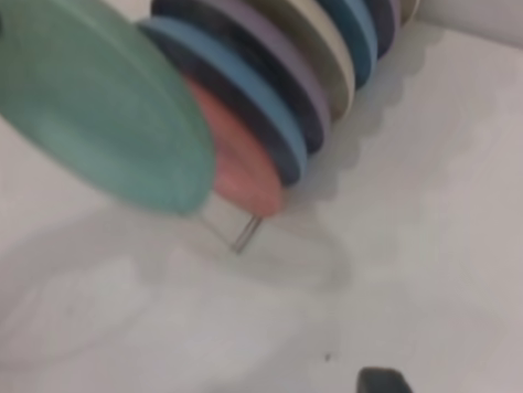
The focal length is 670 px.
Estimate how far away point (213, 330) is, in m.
0.634
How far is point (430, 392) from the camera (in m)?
0.532
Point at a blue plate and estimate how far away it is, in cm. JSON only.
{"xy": [198, 55], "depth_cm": 48.2}
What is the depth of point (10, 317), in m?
0.746
